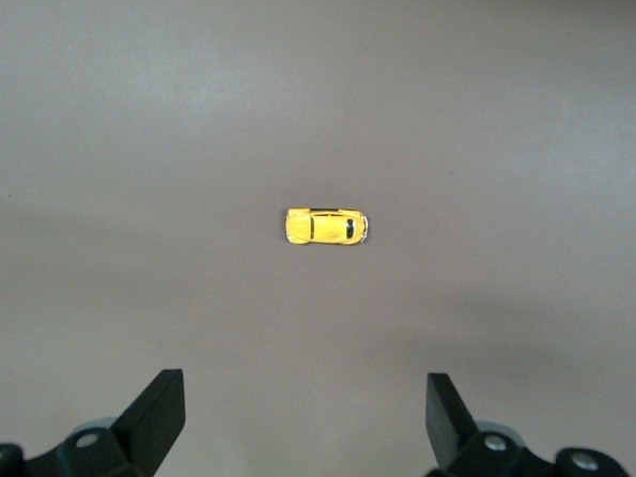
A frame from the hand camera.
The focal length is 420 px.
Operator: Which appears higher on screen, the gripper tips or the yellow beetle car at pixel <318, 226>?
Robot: In the image, the yellow beetle car at pixel <318, 226> appears higher than the gripper tips.
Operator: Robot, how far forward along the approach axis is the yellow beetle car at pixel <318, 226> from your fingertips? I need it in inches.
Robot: 14.9 in ahead.
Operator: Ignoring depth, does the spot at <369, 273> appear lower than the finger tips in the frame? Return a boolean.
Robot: False.
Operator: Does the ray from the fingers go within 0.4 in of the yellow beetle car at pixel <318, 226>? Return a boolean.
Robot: False
